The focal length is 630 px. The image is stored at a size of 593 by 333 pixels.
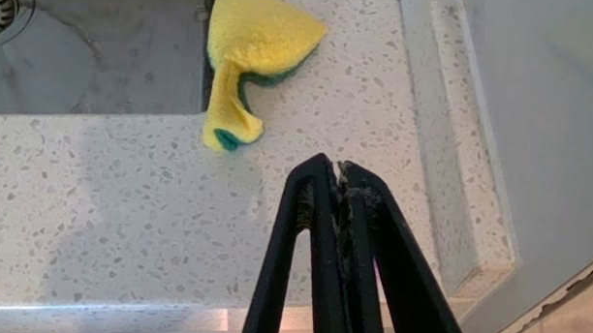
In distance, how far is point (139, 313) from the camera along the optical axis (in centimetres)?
22.6

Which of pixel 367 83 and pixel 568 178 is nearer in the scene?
pixel 568 178

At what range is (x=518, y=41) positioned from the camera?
0.214 metres

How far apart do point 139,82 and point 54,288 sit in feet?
1.199

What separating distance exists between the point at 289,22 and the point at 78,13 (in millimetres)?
381

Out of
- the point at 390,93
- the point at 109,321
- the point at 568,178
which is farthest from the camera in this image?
the point at 390,93

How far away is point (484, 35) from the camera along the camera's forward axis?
240 mm

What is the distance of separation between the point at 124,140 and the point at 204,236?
5.4 cm

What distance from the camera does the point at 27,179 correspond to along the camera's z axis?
0.248 metres

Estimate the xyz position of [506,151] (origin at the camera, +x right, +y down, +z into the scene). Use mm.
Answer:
(74, -5, 221)

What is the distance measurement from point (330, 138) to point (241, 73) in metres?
0.052

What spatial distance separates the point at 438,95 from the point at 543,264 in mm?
83

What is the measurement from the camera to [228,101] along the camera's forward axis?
10.40 inches

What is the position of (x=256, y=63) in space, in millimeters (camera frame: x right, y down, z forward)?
(-17, -44, 274)

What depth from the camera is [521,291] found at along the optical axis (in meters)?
0.210

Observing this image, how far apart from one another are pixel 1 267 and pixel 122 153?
0.065 meters

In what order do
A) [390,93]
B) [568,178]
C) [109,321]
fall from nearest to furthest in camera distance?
1. [568,178]
2. [109,321]
3. [390,93]

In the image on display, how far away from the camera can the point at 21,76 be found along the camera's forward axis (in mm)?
559

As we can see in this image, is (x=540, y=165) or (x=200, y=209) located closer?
(x=540, y=165)

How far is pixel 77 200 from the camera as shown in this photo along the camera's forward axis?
0.803 ft

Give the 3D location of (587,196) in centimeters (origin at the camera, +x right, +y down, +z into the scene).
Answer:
(8.2, 0.9, 17.7)

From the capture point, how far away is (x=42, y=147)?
9.96 inches
